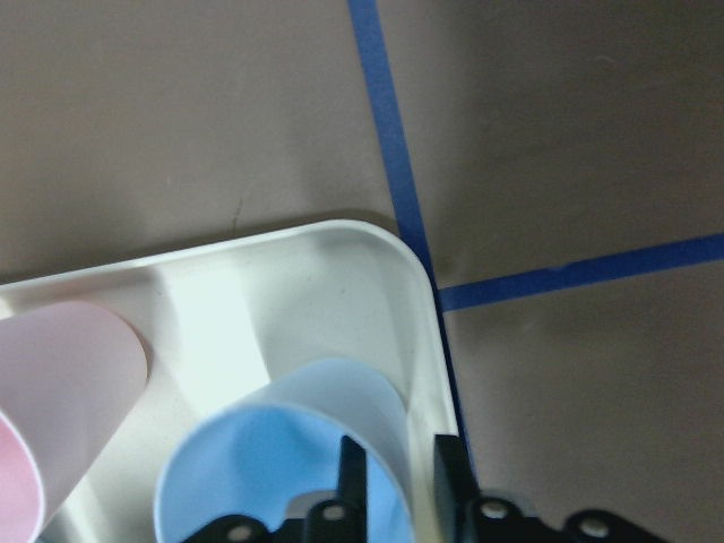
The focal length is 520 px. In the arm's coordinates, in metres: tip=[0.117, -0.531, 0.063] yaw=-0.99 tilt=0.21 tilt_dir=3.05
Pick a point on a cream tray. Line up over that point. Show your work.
Cream tray: at (385, 260)
Going straight down, the gripper lands at: (405, 461)
Offset right in the image ≈ -0.012 m
Offset up in the image ≈ 0.049 m
Image right, in the arm's axes = (cos(yaw), sin(yaw)) = (cos(-0.99), sin(-0.99)) = (0.549, -0.836)
Image up, in the arm's axes = (-sin(yaw), cos(yaw)) = (0.836, 0.549)
Move = offset right × image right + offset up × image up = -0.012 × (0.549, -0.836) + 0.049 × (0.836, 0.549) = (0.034, 0.037) m
Goal = tip + move = (0.117, -0.531) + (0.034, 0.037) = (0.151, -0.494) m
Length of the move = √(0.034² + 0.037²) = 0.050 m
Lined up already (within 0.02 m)? 0.050 ≥ 0.02, so no
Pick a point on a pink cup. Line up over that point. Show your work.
Pink cup: at (57, 395)
Going straight down, the gripper lands at: (405, 461)
Offset right in the image ≈ -0.116 m
Offset up in the image ≈ 0.014 m
Image right, in the arm's axes = (cos(yaw), sin(yaw)) = (cos(-0.99), sin(-0.99)) = (0.549, -0.836)
Image up, in the arm's axes = (-sin(yaw), cos(yaw)) = (0.836, 0.549)
Move = offset right × image right + offset up × image up = -0.116 × (0.549, -0.836) + 0.014 × (0.836, 0.549) = (-0.052, 0.105) m
Goal = tip + move = (0.117, -0.531) + (-0.052, 0.105) = (0.065, -0.426) m
Length of the move = √((-0.052)² + 0.105²) = 0.117 m
Lined up already (within 0.02 m)? 0.117 ≥ 0.02, so no
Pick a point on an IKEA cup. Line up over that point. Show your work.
IKEA cup: at (270, 453)
Going straight down, the gripper lands at: (405, 461)
Offset right in the image ≈ -0.053 m
Offset up in the image ≈ -0.020 m
Image right, in the arm's axes = (cos(yaw), sin(yaw)) = (cos(-0.99), sin(-0.99)) = (0.549, -0.836)
Image up, in the arm's axes = (-sin(yaw), cos(yaw)) = (0.836, 0.549)
Move = offset right × image right + offset up × image up = -0.053 × (0.549, -0.836) + (-0.020) × (0.836, 0.549) = (-0.046, 0.033) m
Goal = tip + move = (0.117, -0.531) + (-0.046, 0.033) = (0.071, -0.498) m
Length of the move = √((-0.046)² + 0.033²) = 0.057 m
Lined up already (within 0.02 m)? 0.057 ≥ 0.02, so no
